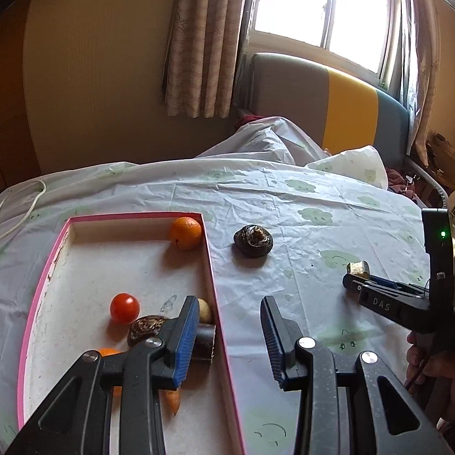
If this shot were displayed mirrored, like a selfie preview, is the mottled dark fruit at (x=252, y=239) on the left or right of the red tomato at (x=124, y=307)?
Left
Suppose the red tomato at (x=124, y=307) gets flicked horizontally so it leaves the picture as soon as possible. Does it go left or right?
Left
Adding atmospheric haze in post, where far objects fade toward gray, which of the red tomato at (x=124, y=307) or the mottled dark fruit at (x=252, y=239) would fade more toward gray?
The mottled dark fruit
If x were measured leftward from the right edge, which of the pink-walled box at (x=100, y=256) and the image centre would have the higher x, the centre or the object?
The object
